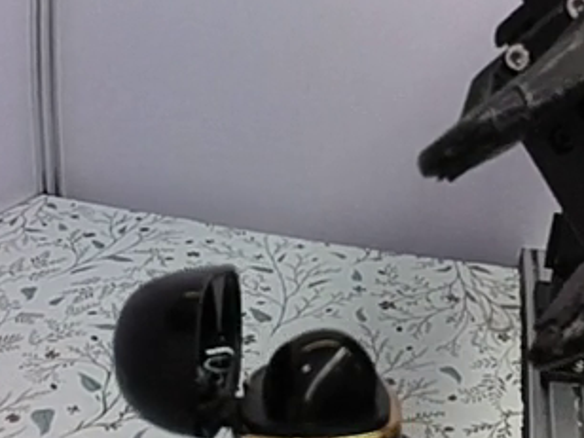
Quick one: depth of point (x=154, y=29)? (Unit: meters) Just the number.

0.877

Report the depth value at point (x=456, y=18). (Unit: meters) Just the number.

0.748

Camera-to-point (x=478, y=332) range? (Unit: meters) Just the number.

0.622

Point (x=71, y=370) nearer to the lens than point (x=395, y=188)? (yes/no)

Yes

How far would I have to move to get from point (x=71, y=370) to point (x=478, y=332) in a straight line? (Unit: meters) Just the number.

0.386

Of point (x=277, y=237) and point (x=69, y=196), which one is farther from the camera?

point (x=69, y=196)

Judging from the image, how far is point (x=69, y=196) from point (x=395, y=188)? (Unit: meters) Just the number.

0.529

